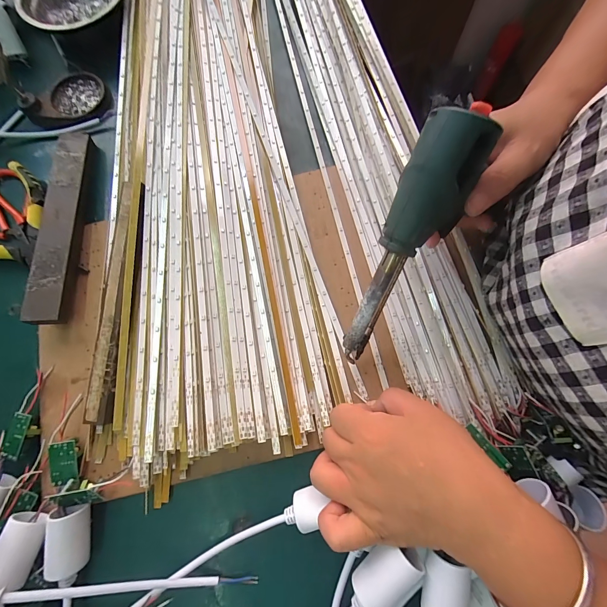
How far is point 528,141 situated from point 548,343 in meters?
0.134

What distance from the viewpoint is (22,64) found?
0.355m

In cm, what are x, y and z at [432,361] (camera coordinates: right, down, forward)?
(11.3, 5.1, 25.9)

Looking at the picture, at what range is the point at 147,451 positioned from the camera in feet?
0.748

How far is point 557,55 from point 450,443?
303 mm

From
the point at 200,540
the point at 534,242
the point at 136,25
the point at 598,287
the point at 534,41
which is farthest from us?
the point at 534,41

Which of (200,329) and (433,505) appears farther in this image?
(200,329)

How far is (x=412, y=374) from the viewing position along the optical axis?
0.854 ft

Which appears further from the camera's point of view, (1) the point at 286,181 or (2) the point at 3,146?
(2) the point at 3,146

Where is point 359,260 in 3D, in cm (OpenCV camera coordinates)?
(5.5, -4.2, 29.0)

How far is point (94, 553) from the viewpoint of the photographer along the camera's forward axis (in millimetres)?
236

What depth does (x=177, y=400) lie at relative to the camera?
0.230 metres

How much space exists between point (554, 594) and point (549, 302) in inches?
5.84

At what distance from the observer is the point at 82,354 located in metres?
0.280

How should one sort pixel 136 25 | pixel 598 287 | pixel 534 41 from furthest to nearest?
pixel 534 41 > pixel 136 25 > pixel 598 287

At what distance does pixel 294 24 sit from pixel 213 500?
50.4 cm

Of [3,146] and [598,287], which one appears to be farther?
[3,146]

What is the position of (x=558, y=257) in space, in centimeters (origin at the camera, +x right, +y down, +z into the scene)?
(14.9, -2.7, 17.2)

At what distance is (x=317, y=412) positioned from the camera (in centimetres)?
25.3

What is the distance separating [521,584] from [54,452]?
32.8 cm

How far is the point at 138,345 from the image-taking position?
25.8cm

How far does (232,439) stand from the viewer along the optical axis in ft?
0.750

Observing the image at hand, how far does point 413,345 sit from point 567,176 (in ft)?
0.505
